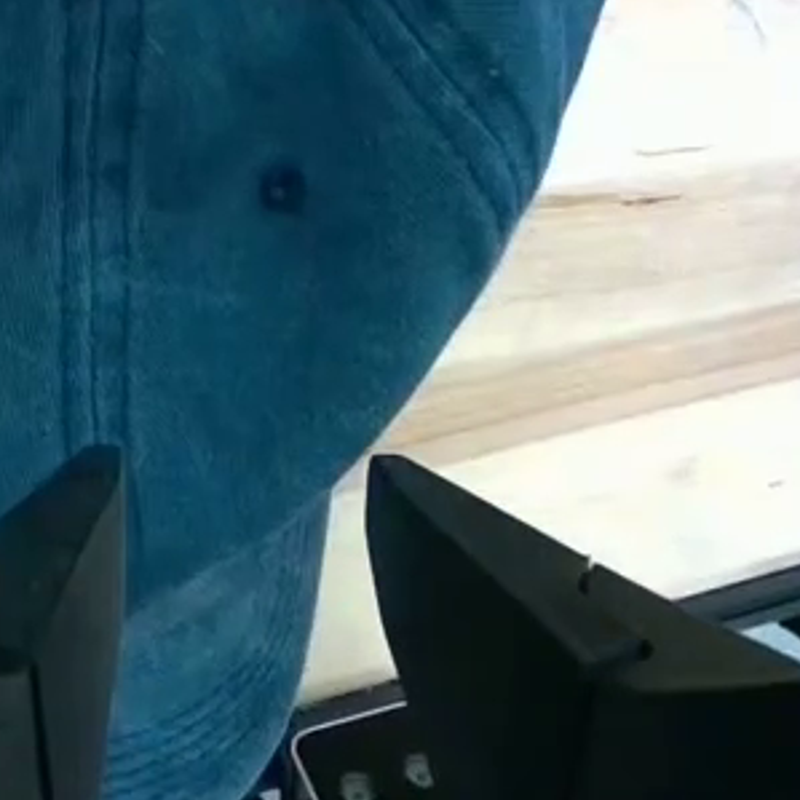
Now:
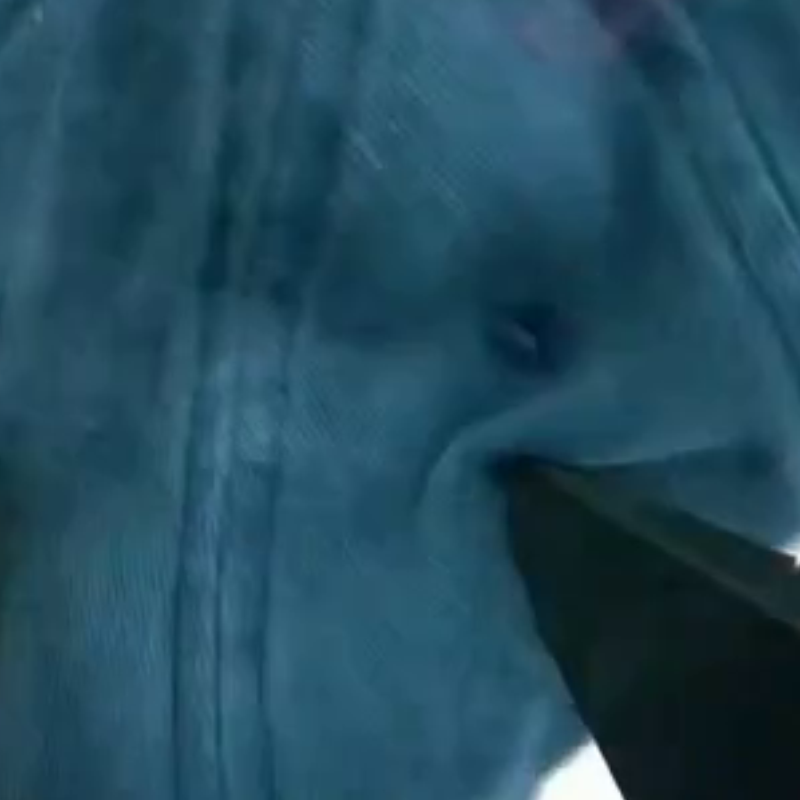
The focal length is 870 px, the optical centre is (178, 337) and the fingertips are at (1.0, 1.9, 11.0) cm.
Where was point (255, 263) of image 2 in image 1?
[95, 148]
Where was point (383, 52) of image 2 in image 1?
out of view
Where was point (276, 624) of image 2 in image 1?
[135, 414]
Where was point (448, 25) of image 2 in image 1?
out of view
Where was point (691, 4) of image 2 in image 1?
out of view
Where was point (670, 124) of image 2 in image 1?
[355, 22]
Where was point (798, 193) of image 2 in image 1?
[439, 54]
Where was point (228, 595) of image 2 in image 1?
[101, 395]
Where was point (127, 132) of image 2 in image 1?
[3, 52]
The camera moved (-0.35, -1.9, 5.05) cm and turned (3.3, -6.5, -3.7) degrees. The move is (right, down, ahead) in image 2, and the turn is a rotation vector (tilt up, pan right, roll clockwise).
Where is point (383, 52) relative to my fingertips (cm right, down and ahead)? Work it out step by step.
Match in image 1: out of view, so can't triangulate
Depth by eye ≈ 9.1 cm
Right of the camera = (x - centre x) * depth / focal length = (383 - 178) * 9.1 / 870 = 2.1 cm
Down from the camera = (y - centre y) * depth / focal length = (52 - 337) * 9.1 / 870 = -3.0 cm
Offset = (right, down, depth) - fingertips = (2.1, -3.0, 9.1) - (1.0, 1.9, 11.0) = (1.1, -4.9, -1.9) cm
Between the fingers? no
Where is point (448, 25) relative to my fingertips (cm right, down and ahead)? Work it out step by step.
Match in image 1: out of view, so can't triangulate
Depth by eye ≈ 9.0 cm
Right of the camera = (x - centre x) * depth / focal length = (448 - 178) * 9.0 / 870 = 2.8 cm
Down from the camera = (y - centre y) * depth / focal length = (25 - 337) * 9.0 / 870 = -3.2 cm
Offset = (right, down, depth) - fingertips = (2.8, -3.2, 9.0) - (1.0, 1.9, 11.0) = (1.8, -5.1, -2.0) cm
Between the fingers? no
